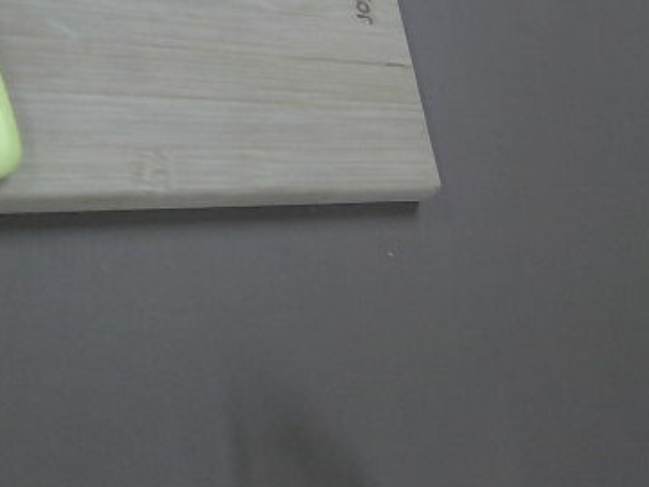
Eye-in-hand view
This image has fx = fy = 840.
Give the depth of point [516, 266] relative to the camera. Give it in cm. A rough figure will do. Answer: 42
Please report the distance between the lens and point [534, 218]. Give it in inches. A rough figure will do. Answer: 17
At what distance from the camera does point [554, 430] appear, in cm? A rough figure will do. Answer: 41
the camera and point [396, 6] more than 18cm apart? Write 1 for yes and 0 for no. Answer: 1
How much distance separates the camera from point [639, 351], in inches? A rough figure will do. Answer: 18
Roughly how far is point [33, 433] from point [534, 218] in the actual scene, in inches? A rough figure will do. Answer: 11
